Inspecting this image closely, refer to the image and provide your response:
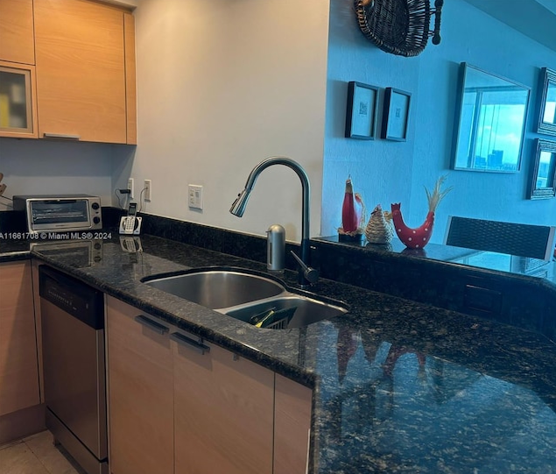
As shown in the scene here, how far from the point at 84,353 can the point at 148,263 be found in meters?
0.41

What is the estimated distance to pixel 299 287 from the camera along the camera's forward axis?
1517mm

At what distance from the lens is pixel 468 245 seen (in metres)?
2.23

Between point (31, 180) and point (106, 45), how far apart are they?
84 cm

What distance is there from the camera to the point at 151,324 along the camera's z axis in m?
1.34

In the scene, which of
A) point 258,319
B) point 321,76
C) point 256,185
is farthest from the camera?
point 256,185

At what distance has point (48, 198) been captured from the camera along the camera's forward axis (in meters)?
2.33

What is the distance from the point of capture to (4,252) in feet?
6.31

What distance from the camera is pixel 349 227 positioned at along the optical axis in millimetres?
1633

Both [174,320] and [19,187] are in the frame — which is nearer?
[174,320]

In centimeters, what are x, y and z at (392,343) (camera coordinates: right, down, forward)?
(27, 25, 105)

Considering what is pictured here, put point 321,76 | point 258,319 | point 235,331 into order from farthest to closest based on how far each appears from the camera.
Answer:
point 321,76 → point 258,319 → point 235,331

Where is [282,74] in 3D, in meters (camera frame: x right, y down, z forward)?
(0.02, -0.64, 1.75)

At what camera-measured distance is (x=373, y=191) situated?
1.90m

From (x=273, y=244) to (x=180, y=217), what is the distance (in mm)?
775

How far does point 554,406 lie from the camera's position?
771 mm

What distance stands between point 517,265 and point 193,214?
147cm

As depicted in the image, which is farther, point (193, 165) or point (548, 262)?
point (193, 165)

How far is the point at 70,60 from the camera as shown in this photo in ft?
7.52

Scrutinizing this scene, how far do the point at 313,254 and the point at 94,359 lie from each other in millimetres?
888

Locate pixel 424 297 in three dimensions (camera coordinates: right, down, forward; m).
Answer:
(0.45, 0.18, 1.37)

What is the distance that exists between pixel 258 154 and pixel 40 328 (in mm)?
1247

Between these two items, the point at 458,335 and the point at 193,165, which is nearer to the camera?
the point at 458,335
